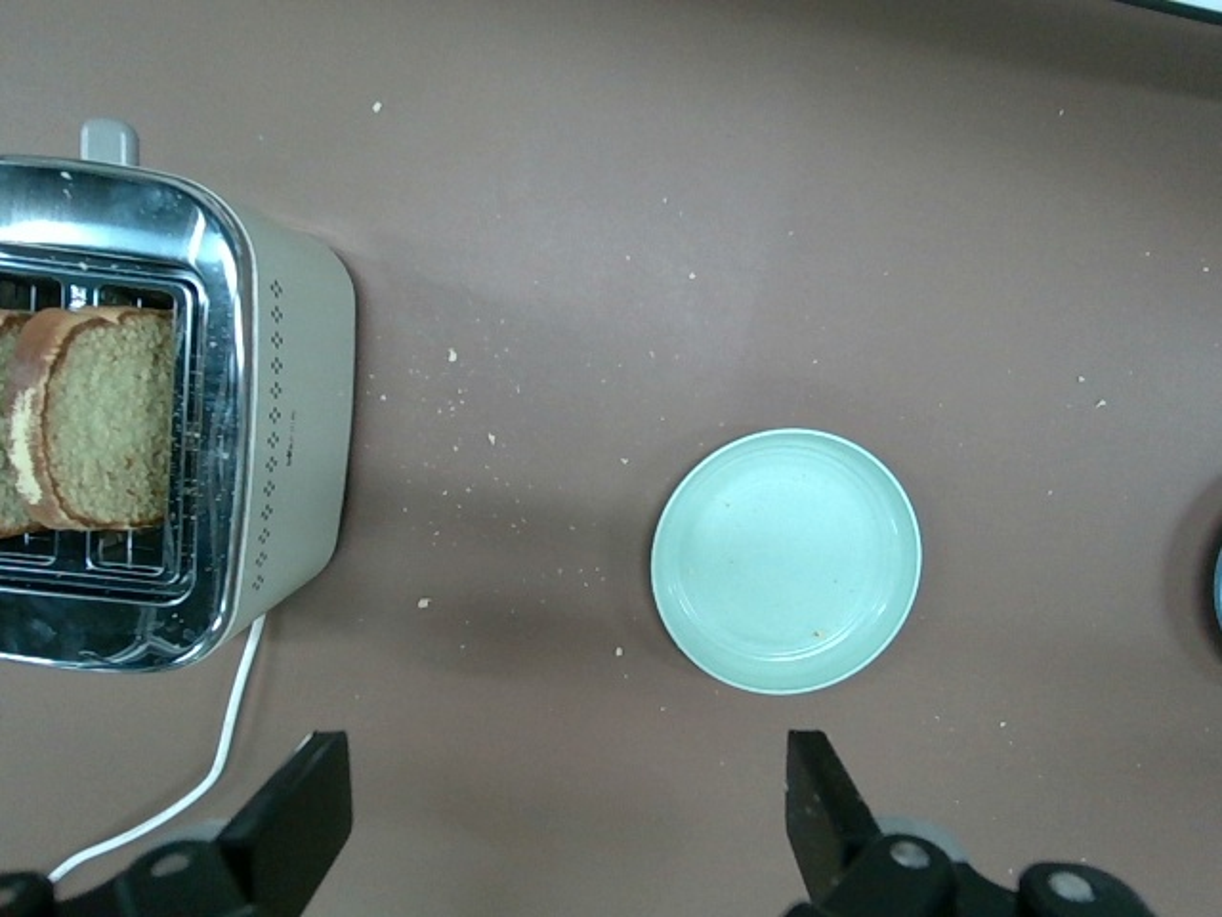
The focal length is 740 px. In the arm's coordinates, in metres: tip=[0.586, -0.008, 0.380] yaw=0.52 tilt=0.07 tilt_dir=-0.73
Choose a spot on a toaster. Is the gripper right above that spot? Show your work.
Toaster: pixel (100, 230)
Spot straight below the gripper: (592, 472)
Gap right in the picture: about -0.223 m
Gap up in the picture: about 0.147 m
Picture right, in the arm's axes = (cos(yaw), sin(yaw)) = (cos(0.52), sin(0.52)) = (0.868, 0.497)
Picture up, in the arm's axes = (-sin(yaw), cos(yaw)) = (-0.497, 0.868)
Move = gap right * picture right + gap up * picture up = -0.223 * (0.868, 0.497) + 0.147 * (-0.497, 0.868) = (-0.267, 0.017) m
Target = tip + move = (0.586, -0.008) + (-0.267, 0.017) = (0.319, 0.009) m
Distance to move = sqrt((-0.267)^2 + 0.017^2) = 0.268 m
Lined up (within 0.02 m)? 0.268 >= 0.02, so no
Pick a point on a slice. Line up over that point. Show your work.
Slice: pixel (90, 371)
Spot straight below the gripper: (592, 472)
Gap right in the picture: about -0.218 m
Gap up in the picture: about 0.082 m
Picture right, in the arm's axes = (cos(yaw), sin(yaw)) = (cos(0.52), sin(0.52)) = (0.868, 0.497)
Picture up, in the arm's axes = (-sin(yaw), cos(yaw)) = (-0.497, 0.868)
Move = gap right * picture right + gap up * picture up = -0.218 * (0.868, 0.497) + 0.082 * (-0.497, 0.868) = (-0.230, -0.037) m
Target = tip + move = (0.586, -0.008) + (-0.230, -0.037) = (0.356, -0.045) m
Distance to move = sqrt((-0.230)^2 + (-0.037)^2) = 0.233 m
Lined up to begin with (within 0.02 m)? 0.233 >= 0.02, so no
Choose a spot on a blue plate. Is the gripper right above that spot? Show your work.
Blue plate: pixel (787, 543)
Spot straight below the gripper: (592, 472)
Gap right in the picture: about 0.145 m
Gap up in the picture: about -0.057 m
Picture right, in the arm's axes = (cos(yaw), sin(yaw)) = (cos(0.52), sin(0.52)) = (0.868, 0.497)
Picture up, in the arm's axes = (-sin(yaw), cos(yaw)) = (-0.497, 0.868)
Move = gap right * picture right + gap up * picture up = 0.145 * (0.868, 0.497) + (-0.057) * (-0.497, 0.868) = (0.154, 0.023) m
Target = tip + move = (0.586, -0.008) + (0.154, 0.023) = (0.740, 0.015) m
Distance to move = sqrt(0.154^2 + 0.023^2) = 0.156 m
Lined up (within 0.02 m)? 0.156 >= 0.02, so no
